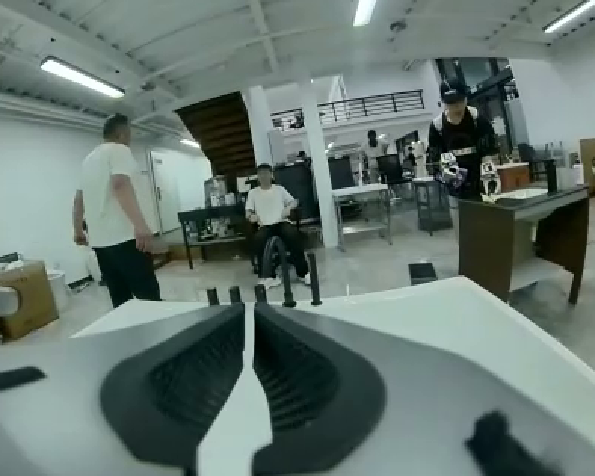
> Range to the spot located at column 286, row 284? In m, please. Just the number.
0.86
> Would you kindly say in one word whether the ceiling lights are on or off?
On
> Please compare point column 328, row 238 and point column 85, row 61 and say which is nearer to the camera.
point column 85, row 61
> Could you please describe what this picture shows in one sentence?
A gripper with dark fingers points over a white surface in a large white room, where one person stands on the left, another sits in the middle, and a third in a dark cap stands by a desk on the right.
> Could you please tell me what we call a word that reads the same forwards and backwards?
A palindrome
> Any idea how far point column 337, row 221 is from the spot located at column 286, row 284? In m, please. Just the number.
2.63
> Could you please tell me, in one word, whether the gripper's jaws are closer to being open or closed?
Closed
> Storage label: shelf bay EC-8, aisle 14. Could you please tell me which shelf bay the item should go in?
The item should go in shelf bay EC-8.
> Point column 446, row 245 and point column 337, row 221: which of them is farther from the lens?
point column 337, row 221
